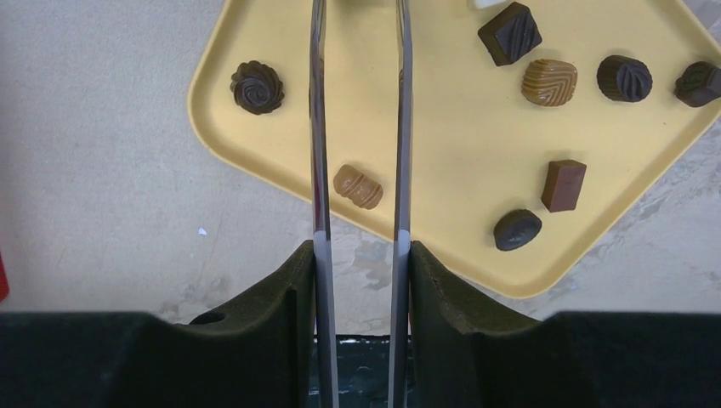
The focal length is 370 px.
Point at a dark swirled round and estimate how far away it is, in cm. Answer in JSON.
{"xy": [257, 87], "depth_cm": 19.9}
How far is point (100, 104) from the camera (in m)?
0.21
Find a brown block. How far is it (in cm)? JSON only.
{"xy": [563, 184], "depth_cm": 25.8}
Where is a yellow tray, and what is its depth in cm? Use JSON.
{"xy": [443, 144], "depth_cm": 24.8}
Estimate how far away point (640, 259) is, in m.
0.33
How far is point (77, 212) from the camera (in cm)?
23.5
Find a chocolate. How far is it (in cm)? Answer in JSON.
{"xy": [550, 82], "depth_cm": 22.1}
